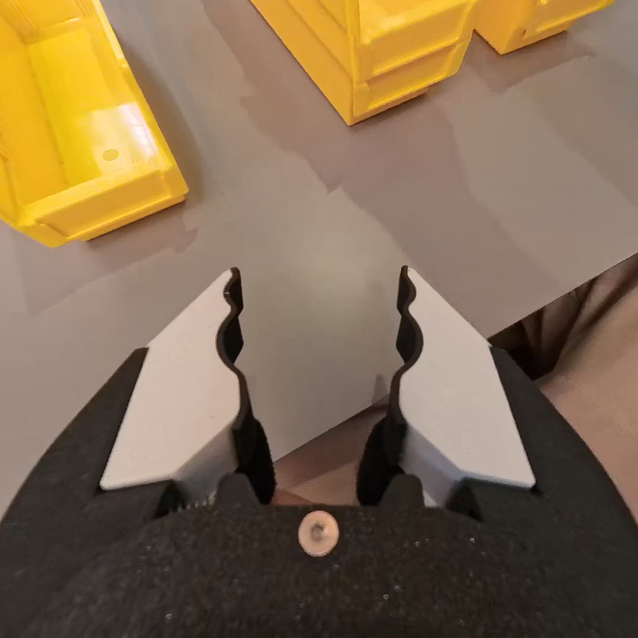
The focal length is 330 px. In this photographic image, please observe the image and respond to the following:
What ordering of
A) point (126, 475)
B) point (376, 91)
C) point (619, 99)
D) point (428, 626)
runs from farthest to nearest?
point (619, 99)
point (376, 91)
point (126, 475)
point (428, 626)

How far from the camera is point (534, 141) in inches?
10.18

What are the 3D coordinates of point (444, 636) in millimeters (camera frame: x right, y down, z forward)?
(16, 39, 42)

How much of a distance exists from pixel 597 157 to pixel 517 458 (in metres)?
0.304

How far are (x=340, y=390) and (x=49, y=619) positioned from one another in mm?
168

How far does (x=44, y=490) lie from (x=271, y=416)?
146 mm

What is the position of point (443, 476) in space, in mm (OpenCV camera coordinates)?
(25, 31, 66)

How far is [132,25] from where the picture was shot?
320mm

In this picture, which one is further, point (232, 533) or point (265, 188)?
point (265, 188)

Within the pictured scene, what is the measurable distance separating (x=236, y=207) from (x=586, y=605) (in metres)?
0.259

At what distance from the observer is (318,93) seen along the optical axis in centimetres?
28.3

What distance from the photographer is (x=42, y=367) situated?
8.56 inches

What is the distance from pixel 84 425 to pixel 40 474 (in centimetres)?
1.1

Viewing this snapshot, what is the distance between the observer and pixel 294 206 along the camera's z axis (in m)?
0.248

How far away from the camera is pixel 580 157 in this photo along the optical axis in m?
0.252

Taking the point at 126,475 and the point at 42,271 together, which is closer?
the point at 126,475

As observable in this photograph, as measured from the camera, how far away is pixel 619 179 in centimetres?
24.4

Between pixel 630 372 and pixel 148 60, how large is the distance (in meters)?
0.491

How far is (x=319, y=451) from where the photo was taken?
198mm

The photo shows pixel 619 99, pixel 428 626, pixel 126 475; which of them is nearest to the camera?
pixel 428 626

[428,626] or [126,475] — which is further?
[126,475]

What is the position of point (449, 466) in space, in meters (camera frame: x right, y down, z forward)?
(0.025, 0.028, 0.064)

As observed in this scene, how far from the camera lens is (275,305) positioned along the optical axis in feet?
0.737
